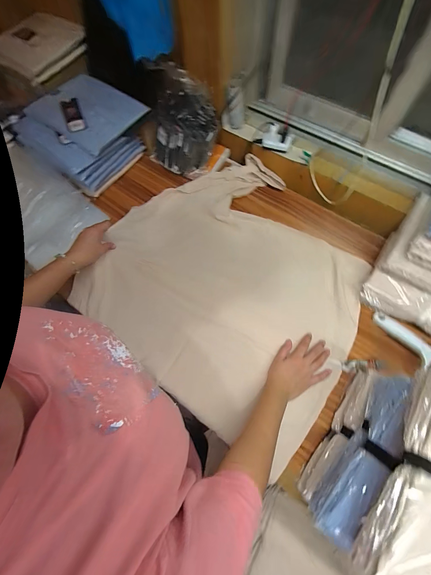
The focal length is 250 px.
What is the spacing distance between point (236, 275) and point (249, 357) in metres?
0.199

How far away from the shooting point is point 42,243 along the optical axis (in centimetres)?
66.2

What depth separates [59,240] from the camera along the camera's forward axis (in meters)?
0.668

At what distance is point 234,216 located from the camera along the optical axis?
0.678 meters

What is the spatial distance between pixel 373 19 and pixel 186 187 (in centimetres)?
53.0

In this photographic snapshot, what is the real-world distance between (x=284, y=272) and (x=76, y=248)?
0.470 m

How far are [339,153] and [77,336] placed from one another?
0.685 m

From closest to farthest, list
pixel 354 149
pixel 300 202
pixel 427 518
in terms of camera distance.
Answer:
pixel 427 518, pixel 354 149, pixel 300 202

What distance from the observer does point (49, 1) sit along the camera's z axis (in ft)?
2.324

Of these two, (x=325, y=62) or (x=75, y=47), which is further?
(x=75, y=47)

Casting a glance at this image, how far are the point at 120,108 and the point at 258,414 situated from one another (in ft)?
2.650

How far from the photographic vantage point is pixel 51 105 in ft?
2.180

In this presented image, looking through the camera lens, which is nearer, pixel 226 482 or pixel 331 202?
pixel 226 482

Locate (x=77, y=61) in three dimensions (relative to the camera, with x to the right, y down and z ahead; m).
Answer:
(-0.389, -0.634, 0.701)

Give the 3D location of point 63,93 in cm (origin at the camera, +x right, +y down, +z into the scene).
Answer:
(-42.0, -53.6, 69.1)

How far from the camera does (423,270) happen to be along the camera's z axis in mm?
489

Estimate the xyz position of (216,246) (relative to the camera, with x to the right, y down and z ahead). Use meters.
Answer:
(0.003, -0.109, 0.657)

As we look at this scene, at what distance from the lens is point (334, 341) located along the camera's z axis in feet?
1.810

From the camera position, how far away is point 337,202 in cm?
64.1

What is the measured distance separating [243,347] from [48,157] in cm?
73.2

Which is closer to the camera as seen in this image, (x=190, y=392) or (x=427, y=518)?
(x=427, y=518)

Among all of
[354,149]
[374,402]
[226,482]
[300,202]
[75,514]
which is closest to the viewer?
[75,514]

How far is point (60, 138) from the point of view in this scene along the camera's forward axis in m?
0.649
